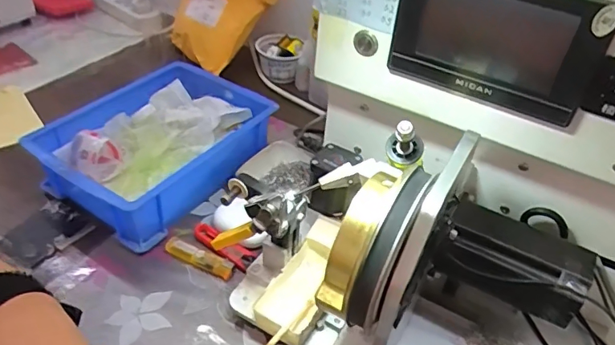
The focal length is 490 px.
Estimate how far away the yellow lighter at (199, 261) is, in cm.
50.6
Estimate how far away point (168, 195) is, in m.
0.572
